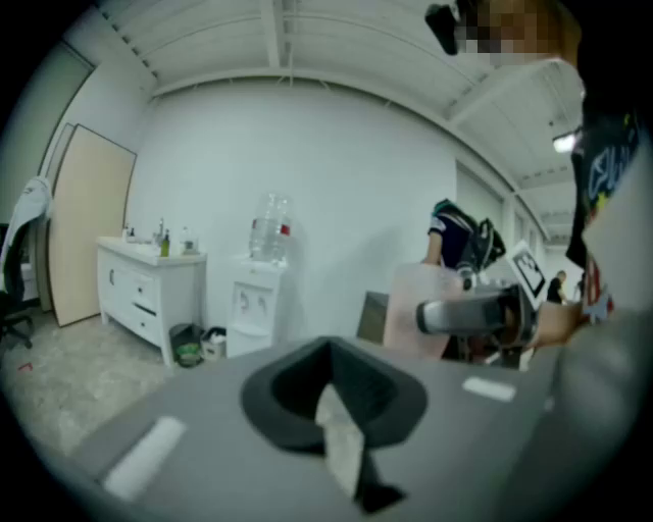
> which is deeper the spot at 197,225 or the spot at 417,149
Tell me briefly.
That's the spot at 417,149.
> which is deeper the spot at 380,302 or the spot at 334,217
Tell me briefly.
That's the spot at 334,217.
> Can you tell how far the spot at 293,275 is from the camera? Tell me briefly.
I'd estimate 1.20 m.
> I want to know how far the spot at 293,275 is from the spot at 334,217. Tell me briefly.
Around 0.58 m, point to point.
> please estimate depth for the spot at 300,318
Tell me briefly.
It's 1.22 m away.
